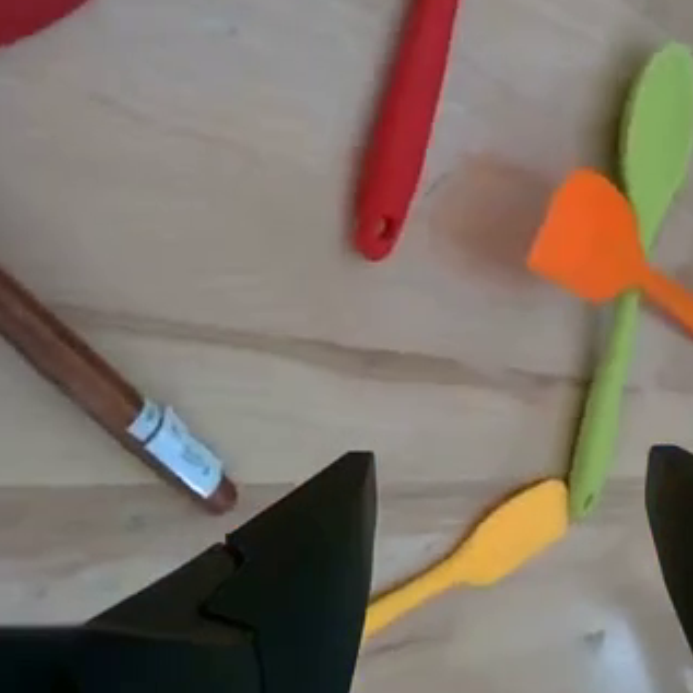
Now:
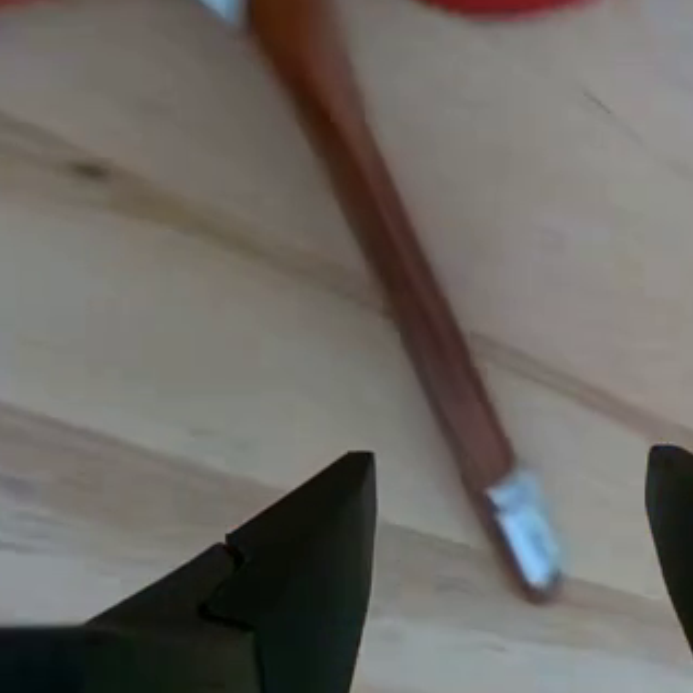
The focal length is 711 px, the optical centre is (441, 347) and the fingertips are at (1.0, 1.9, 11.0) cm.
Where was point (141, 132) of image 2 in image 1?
out of view
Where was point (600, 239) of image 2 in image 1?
[149, 205]
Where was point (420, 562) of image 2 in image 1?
[105, 510]
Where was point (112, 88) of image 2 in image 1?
out of view
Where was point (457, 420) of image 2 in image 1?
[66, 377]
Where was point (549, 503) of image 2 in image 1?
[194, 426]
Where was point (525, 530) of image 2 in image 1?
[179, 453]
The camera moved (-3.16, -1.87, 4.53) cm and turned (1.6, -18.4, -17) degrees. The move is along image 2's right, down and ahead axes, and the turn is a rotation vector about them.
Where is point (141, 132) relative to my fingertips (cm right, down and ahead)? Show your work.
Same point in image 1: out of view, so can't triangulate
Depth by eye ≈ 10.7 cm
Right of the camera = (x - centre x) * depth / focal length = (141 - 441) * 10.7 / 711 = -4.5 cm
Down from the camera = (y - centre y) * depth / focal length = (132 - 347) * 10.7 / 711 = -3.2 cm
From the fingertips = (right, down, depth) - fingertips = (-4.5, -3.2, 10.7) - (1.0, 1.9, 11.0) = (-5.5, -5.1, -0.3) cm
Between the fingers? no
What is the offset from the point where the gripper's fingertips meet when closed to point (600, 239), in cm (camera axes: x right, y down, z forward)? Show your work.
Same point in image 1: (149, 205)
Lens distortion: small
Corrected for the turn = (149, 205) rotated by (-1.6, 18.4, 17) degrees = (436, 193)
Shift in x = 436 - 600 = -164 px
Pixels from centre = 436 - 441 = -5 px
Depth = (focal length * move right - pixels from centre * move ahead) / shift = (711 * (-3.16) - (-5) * 4.53) / (-164) = (-2246.76 - (-22.65)) / (-164) = -2224.11 / (-164) = 13.6 cm
Right of the camera = (x - centre x) * depth / focal length = (600 - 441) * 13.6 / 711 = 3.0 cm
Down from the camera = (y - centre y) * depth / focal length = (239 - 347) * 13.6 / 711 = -2.1 cm
From the fingertips = (right, down, depth) - fingertips = (3.0, -2.1, 13.6) - (1.0, 1.9, 11.0) = (2.0, -4.0, 2.6) cm
Between the fingers? no
